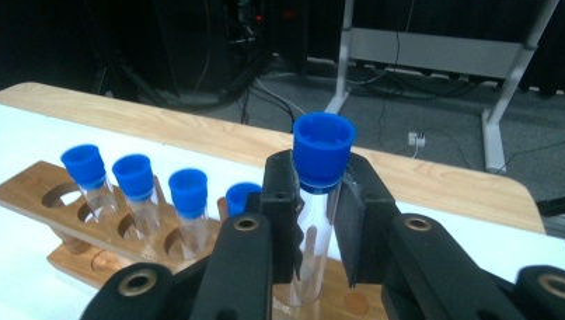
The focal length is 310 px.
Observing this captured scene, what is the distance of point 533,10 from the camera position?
145.2 cm

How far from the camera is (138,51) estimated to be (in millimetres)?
1457

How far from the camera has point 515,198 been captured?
12.33 inches

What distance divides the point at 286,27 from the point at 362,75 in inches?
22.48

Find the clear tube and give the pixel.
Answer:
(310, 230)

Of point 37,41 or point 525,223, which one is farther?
point 37,41

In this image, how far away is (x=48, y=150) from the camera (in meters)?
0.362

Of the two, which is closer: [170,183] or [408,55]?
[170,183]

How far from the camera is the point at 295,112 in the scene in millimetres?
1641

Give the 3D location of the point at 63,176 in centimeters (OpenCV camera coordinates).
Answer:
(-14.1, 1.0, 19.6)

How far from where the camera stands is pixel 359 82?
1842 mm

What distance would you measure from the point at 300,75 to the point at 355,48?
1.030 feet

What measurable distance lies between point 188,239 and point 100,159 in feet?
0.196

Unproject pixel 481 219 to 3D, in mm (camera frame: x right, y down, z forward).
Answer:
(193, 58, 293)

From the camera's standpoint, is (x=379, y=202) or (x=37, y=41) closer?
(x=379, y=202)

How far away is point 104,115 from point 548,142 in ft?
5.801

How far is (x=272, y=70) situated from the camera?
2.069 metres

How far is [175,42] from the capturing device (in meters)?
1.429

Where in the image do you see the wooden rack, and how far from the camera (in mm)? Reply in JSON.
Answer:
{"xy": [72, 225], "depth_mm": 166}
